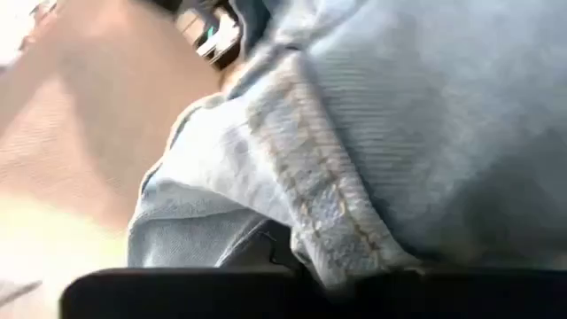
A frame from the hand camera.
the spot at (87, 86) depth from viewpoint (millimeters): 279
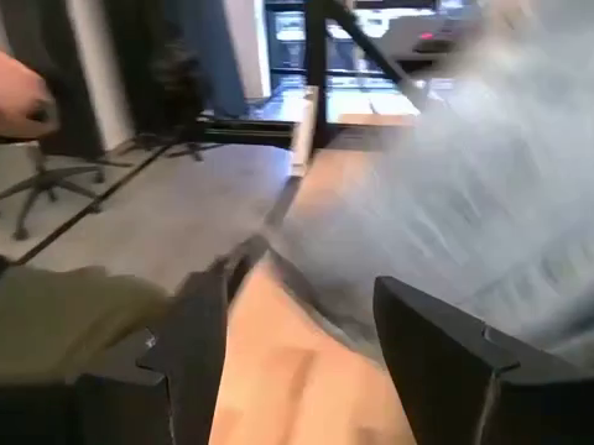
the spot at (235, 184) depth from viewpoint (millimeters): 2460
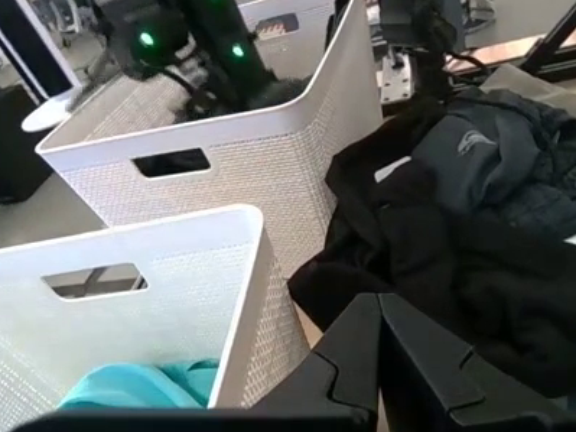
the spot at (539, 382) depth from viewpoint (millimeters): 222
